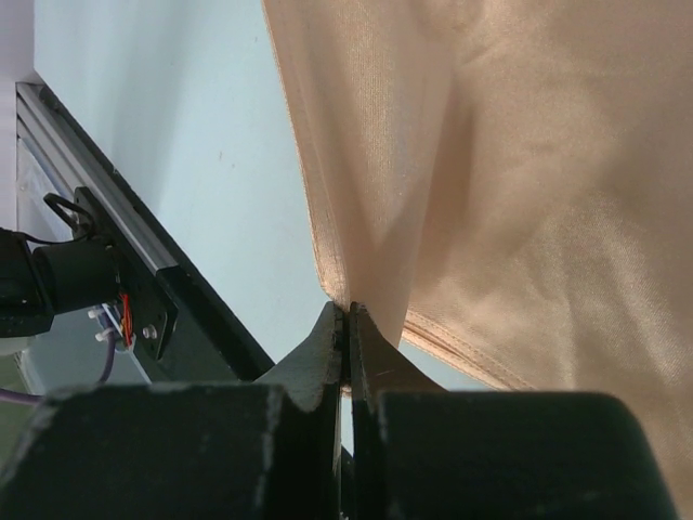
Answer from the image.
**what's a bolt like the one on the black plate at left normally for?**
fastening parts together

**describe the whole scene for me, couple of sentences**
A dark two-fingered gripper is closed at the edge of a shiny peach-tan cloth with a stitched hem, over a pale bluish-white surface. On the left, a black and silver rail runs along the edge of the surface, with a black cylindrical device and some cables attached.

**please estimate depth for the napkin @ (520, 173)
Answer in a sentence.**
In this image, the depth of the napkin @ (520, 173) is roughly 16.8 cm.

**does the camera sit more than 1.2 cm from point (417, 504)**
yes

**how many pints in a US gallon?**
8 pints

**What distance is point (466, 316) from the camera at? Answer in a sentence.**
Point (466, 316) has a depth from the camera of 19.3 cm.

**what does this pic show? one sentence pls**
A robot-style gripper with its dark fingertips together at the edge of a peach-tan piece of fabric on a pale surface.

